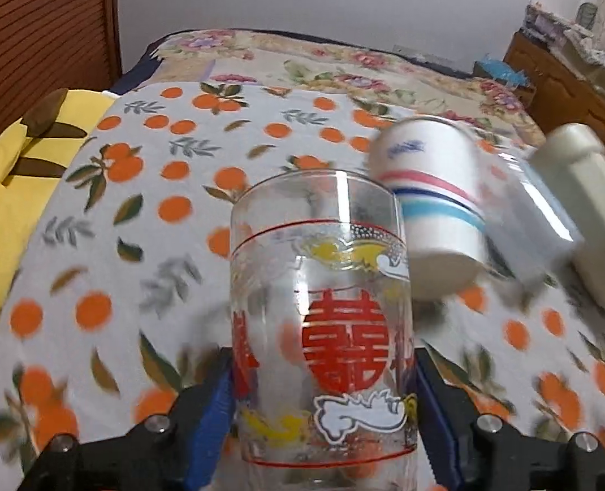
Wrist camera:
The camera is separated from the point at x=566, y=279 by 21.4 centimeters.
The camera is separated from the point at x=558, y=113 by 137.9 centimeters.
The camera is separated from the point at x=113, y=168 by 20.4 centimeters.
